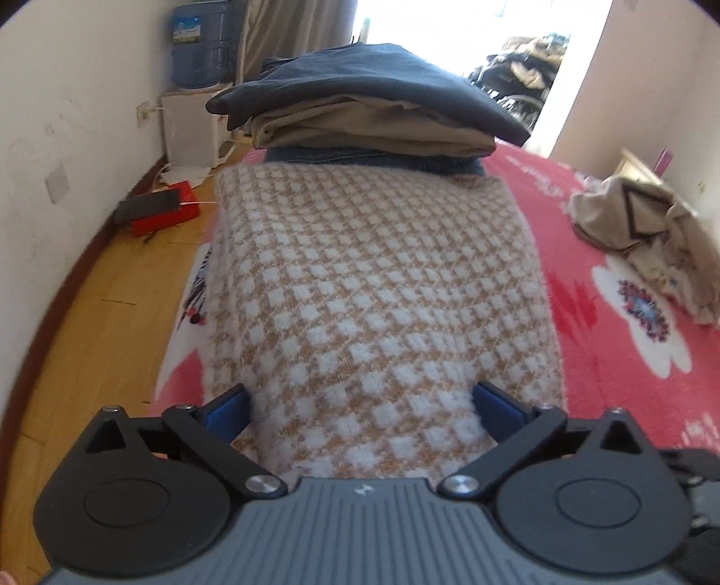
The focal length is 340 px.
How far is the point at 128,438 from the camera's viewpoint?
2.66 inches

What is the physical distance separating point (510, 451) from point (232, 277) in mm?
146

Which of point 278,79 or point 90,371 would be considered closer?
point 278,79

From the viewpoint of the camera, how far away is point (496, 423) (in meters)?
0.11

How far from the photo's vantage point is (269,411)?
4.75 inches

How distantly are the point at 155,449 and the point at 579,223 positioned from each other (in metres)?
0.63

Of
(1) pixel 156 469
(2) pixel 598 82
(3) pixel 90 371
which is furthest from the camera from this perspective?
(2) pixel 598 82

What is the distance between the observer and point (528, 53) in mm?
1451

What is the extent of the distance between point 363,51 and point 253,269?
344mm

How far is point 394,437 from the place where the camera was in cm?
11.3

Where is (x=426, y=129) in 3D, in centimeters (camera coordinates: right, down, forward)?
(5.5, -15.0, 25.7)

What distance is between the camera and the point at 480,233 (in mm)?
204

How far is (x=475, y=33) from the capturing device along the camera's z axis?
1.63 metres

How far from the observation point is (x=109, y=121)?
73.0 cm

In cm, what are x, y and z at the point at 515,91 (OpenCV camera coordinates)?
(99.8, -138.8, 168.8)

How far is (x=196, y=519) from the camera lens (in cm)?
4.5

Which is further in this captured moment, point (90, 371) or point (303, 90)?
point (90, 371)

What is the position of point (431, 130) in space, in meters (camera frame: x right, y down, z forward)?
(0.059, -0.151, 0.258)

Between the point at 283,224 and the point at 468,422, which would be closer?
the point at 468,422

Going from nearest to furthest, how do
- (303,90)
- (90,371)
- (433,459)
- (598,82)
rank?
(433,459), (303,90), (90,371), (598,82)

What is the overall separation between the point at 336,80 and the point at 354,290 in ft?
0.63

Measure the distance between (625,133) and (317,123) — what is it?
2.11m

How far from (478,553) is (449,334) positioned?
0.12 metres
